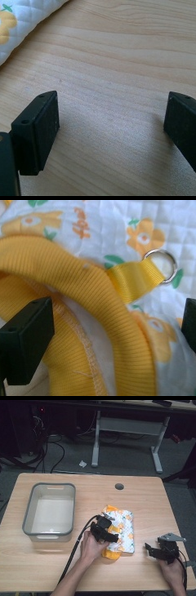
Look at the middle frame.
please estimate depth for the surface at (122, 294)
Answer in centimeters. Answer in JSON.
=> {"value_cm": 8.5}
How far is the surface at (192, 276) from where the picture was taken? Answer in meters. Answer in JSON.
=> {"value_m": 0.115}
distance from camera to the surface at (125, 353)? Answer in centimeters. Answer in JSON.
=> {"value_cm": 7.7}
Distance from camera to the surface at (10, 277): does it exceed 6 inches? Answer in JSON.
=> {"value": false}
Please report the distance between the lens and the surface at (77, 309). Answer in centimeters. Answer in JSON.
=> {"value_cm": 9.8}
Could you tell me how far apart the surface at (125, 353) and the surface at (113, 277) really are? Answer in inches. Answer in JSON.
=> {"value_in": 1.4}
